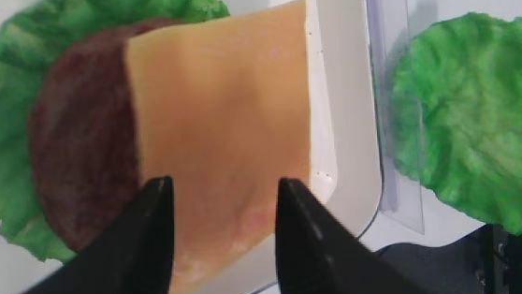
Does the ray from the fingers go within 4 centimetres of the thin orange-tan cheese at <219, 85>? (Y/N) Y
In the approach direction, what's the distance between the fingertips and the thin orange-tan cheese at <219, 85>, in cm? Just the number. 3.3
